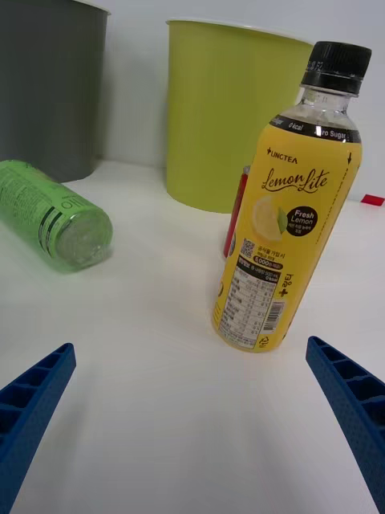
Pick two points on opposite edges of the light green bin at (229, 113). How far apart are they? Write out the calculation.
Real size ≈ 22.5 cm
Edge pixels: (214, 211), (240, 27)
Size in the image = √((240 - 214)² + (211 - 27)²) = 186 px
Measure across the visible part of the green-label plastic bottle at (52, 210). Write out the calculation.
Real size ≈ 6.3 cm
Edge pixels: (32, 245), (66, 188)
Size in the image = √((66 - 32)² + (245 - 188)²) = 66 px
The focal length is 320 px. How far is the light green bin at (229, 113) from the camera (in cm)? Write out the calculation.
Depth = focal length × real size / size in the image = 320 × 22.5 / 186 = 38.7 cm
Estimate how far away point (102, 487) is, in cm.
15.8
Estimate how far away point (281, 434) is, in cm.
19.6
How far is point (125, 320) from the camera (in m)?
0.259
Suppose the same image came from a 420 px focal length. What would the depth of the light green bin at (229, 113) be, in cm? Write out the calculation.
Depth = focal length × real size / size in the image = 420 × 22.5 / 186 = 50.8 cm
